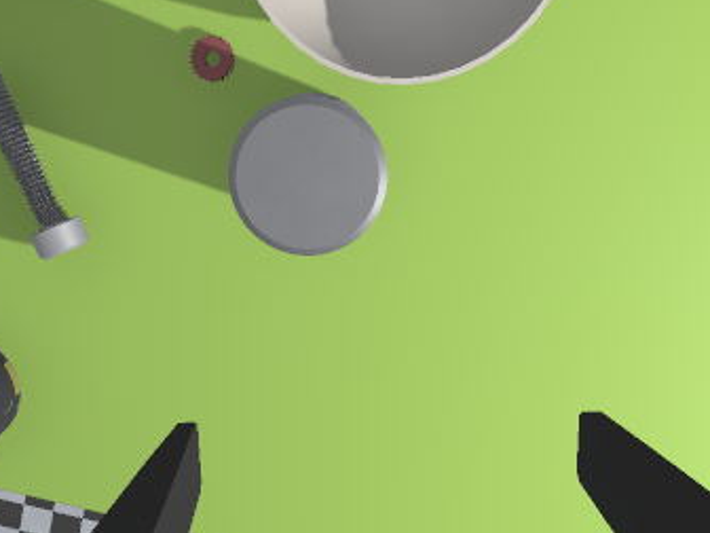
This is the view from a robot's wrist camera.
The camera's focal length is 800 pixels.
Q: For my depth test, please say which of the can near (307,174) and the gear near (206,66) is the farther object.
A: gear
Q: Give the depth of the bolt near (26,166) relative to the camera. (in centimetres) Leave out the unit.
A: 44.9
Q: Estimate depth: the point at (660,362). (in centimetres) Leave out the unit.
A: 50.9
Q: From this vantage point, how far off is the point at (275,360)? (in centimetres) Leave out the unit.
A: 50.2
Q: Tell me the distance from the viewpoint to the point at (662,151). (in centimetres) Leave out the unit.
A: 48.0
